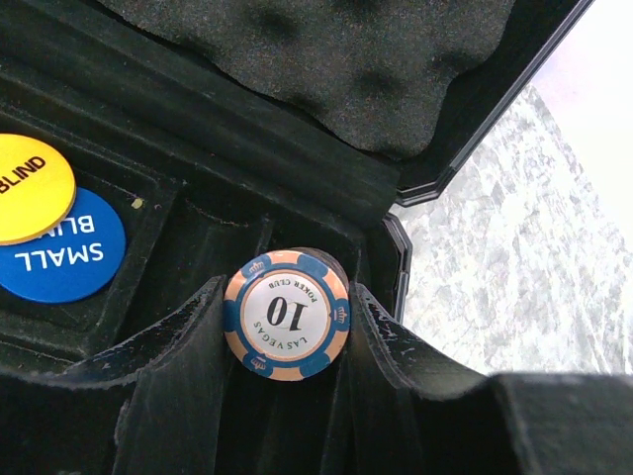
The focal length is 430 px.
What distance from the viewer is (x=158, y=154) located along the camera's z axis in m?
0.172

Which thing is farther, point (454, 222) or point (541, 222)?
point (541, 222)

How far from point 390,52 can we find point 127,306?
14.6cm

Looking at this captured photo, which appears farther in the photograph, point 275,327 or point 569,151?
point 569,151

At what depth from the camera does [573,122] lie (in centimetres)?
42.5

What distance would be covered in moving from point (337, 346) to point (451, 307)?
0.201 m

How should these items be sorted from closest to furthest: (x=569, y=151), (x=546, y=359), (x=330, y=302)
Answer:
(x=330, y=302) → (x=546, y=359) → (x=569, y=151)

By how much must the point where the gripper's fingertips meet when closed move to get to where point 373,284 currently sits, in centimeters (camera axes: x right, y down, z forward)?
(3.5, 0.3, 5.0)

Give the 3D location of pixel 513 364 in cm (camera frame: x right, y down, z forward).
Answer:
(12.9, 8.3, 28.0)

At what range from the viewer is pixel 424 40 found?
0.583 feet

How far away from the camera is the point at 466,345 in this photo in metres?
0.266

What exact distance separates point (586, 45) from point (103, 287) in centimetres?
45.1

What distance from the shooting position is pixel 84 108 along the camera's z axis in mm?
161

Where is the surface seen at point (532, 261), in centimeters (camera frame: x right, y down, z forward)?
(16.5, 1.8, 32.7)

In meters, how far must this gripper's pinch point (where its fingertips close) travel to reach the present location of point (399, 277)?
0.063

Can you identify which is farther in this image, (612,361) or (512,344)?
(612,361)

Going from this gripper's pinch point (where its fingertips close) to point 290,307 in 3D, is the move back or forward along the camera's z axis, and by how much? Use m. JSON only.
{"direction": "back", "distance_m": 0.021}

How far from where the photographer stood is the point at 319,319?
5.02 inches

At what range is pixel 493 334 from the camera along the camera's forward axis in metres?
0.280

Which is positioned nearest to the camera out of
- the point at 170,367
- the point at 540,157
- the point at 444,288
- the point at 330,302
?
the point at 170,367

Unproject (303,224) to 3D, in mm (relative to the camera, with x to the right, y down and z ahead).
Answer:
(-6, -6, 196)

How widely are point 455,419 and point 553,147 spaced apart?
439 mm

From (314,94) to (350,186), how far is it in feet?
0.140

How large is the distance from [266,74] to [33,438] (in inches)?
6.72

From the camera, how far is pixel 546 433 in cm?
3.1

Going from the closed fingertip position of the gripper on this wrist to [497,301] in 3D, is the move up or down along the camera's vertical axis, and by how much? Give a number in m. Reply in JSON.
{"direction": "down", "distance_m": 0.025}

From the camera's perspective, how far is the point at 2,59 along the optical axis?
152mm
